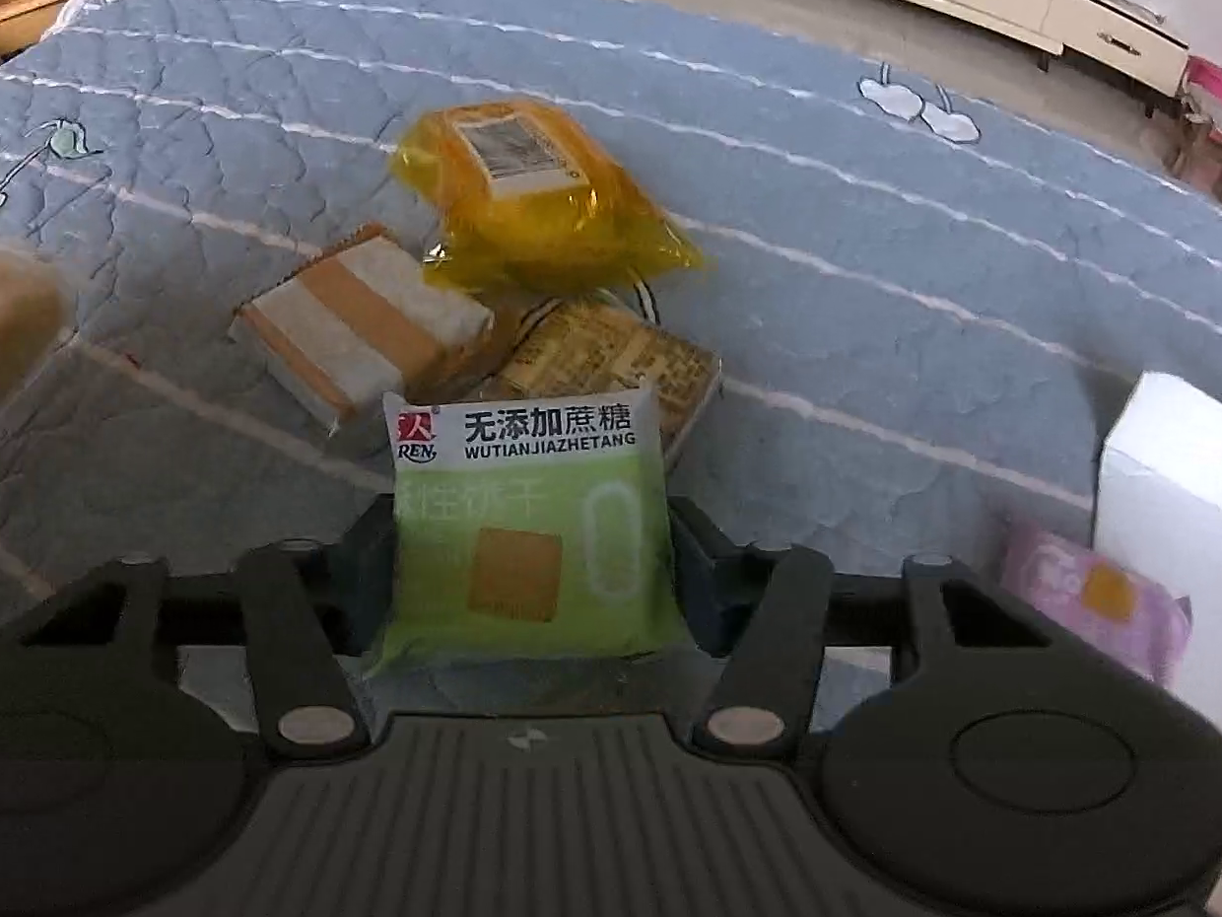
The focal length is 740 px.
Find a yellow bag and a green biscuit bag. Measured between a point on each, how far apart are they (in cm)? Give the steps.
Yellow bag: pixel (535, 207), depth ≈ 19.4 cm
Green biscuit bag: pixel (529, 510), depth ≈ 11.5 cm
Gap in the image plane ≈ 6.3 cm
Depth gap = 19.4 - 11.5 = 7.9 cm
Distance = sqrt(gap in the image plane^2 + depth gap^2) = sqrt(6.3^2 + 7.9^2) = 10.1 cm
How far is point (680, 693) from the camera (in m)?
0.120
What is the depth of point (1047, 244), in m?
0.250
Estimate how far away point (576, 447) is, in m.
0.119
